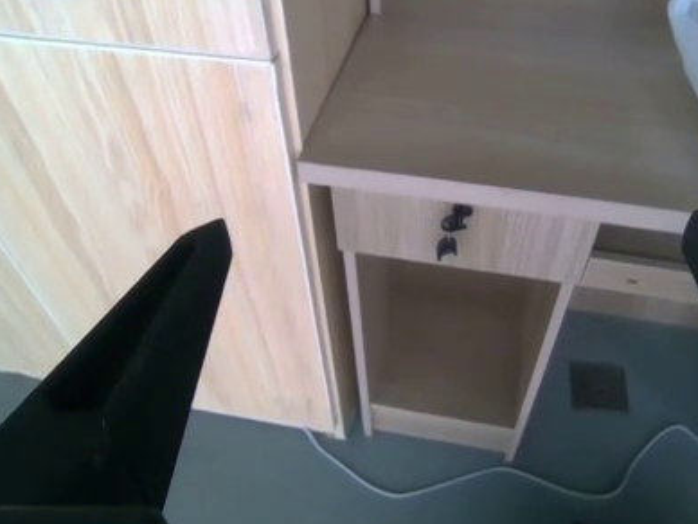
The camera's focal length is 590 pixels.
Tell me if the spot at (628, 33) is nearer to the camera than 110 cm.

Yes

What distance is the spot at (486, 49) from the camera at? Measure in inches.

It's roughly 26.9 in from the lens.

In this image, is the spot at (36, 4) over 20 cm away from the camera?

Yes

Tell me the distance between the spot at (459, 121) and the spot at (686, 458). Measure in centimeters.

The distance is about 78.2 cm.

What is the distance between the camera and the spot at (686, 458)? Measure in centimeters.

Its depth is about 97.9 cm.

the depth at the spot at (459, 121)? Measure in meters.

The camera is 0.603 m from the spot at (459, 121).

